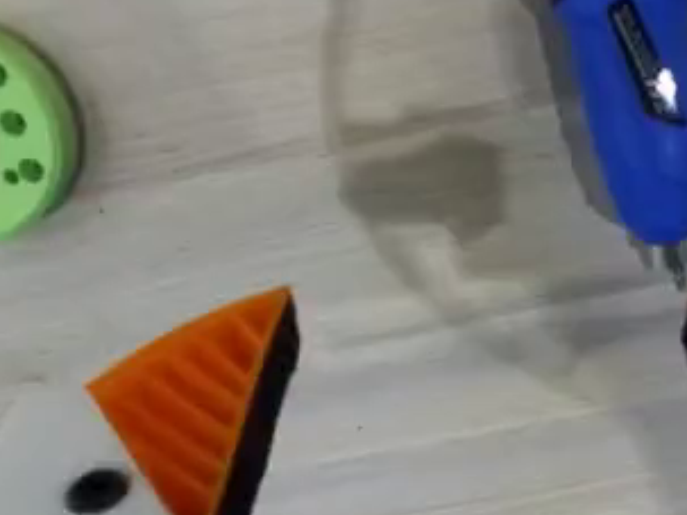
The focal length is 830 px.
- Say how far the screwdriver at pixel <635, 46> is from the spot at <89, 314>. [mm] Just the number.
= 260
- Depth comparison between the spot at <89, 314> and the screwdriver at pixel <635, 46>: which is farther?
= spot at <89, 314>
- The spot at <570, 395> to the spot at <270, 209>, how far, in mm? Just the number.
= 160
